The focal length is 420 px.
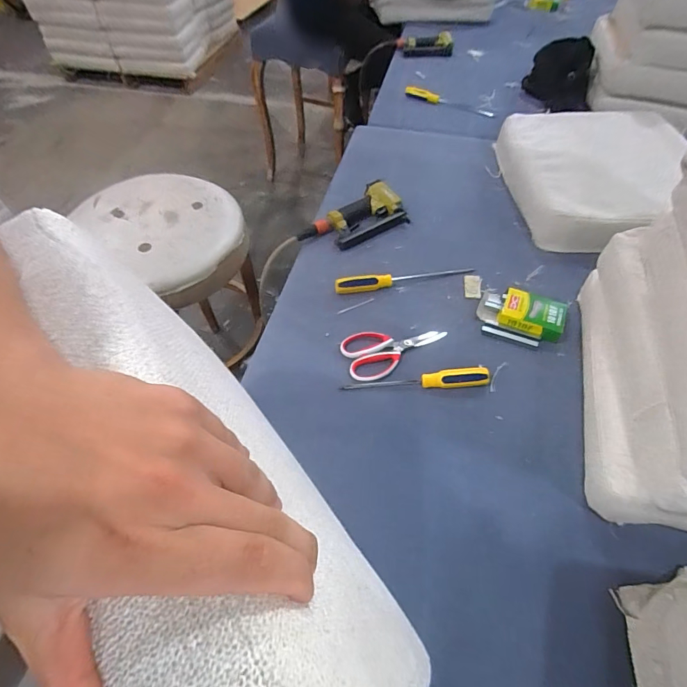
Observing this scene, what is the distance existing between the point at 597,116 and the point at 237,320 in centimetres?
152.0

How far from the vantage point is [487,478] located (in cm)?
61.3

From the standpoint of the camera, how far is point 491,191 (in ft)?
3.50

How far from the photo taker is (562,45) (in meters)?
1.34

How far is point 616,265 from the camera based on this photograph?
2.320 feet

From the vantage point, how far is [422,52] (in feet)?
5.51

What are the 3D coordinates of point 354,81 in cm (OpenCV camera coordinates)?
(6.3, -137.9, 222.5)

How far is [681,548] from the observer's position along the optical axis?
54.9 cm

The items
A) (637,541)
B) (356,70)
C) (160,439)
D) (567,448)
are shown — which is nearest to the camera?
(160,439)

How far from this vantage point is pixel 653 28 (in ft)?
3.87

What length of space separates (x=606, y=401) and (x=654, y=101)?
4.109 feet

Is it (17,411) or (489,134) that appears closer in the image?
(17,411)

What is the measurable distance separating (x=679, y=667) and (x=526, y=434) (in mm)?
327

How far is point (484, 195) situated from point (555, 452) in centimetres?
69.3

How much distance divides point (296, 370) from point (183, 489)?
566mm

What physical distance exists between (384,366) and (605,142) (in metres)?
0.89

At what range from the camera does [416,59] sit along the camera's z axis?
168.5cm

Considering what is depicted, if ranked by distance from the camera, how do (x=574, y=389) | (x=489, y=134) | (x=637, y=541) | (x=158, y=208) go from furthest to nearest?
(x=489, y=134) > (x=158, y=208) > (x=574, y=389) > (x=637, y=541)

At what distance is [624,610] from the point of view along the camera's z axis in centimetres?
50.6

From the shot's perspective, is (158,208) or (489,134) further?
(489,134)

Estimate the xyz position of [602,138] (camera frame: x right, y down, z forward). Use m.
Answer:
(0.684, -0.540, 1.078)

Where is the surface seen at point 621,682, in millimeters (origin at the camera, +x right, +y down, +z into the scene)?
(328, 400, 468)

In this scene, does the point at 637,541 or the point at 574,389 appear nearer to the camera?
the point at 637,541
